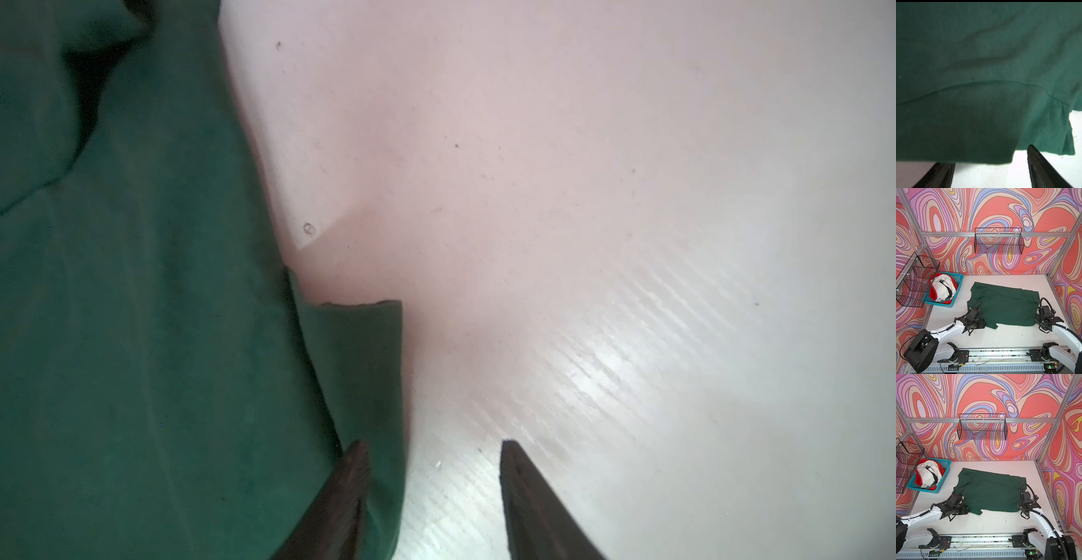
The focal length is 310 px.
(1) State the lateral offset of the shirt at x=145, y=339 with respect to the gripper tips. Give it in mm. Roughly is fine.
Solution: left 109
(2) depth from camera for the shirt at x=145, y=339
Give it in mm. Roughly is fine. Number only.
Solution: 121
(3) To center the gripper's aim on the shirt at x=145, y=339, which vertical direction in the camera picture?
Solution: up
